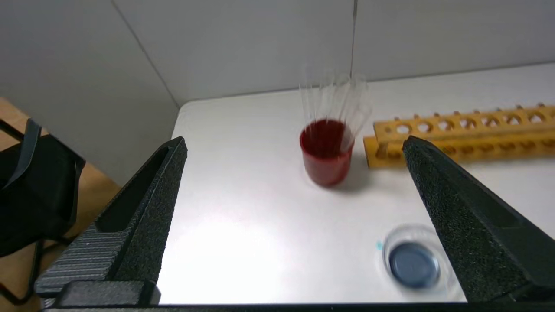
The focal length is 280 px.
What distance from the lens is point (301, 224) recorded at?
1.490 feet

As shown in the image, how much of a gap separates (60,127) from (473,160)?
3.252ft

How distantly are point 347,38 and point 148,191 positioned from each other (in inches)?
20.66

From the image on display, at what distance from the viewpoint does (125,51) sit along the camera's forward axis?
565 millimetres

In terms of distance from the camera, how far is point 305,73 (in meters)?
0.598

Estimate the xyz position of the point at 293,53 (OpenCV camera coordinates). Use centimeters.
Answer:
(3.7, -20.1, 55.9)

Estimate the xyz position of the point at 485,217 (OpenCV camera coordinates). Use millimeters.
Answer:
(58, 18, 77)

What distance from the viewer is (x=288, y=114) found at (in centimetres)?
60.3

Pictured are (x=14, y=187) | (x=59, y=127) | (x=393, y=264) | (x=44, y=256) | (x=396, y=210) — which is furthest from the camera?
(x=44, y=256)

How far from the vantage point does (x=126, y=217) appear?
80 mm

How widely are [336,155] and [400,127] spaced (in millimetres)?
108

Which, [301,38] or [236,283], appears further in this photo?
[301,38]

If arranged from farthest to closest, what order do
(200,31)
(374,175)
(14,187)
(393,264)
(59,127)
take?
(14,187) > (59,127) > (200,31) > (374,175) > (393,264)

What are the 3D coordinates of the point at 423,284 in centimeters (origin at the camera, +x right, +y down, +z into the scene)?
(20.1, 17.6, 37.6)

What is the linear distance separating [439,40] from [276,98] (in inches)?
13.38

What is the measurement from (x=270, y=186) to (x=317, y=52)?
0.280m

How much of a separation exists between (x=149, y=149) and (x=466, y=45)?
84.5 centimetres

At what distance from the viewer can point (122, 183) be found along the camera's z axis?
3.497 ft

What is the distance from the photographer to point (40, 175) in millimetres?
1011

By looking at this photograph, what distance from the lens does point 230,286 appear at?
418mm

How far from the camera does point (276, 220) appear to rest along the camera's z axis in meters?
0.465

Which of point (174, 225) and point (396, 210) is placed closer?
point (396, 210)

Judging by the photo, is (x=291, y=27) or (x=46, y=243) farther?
(x=46, y=243)
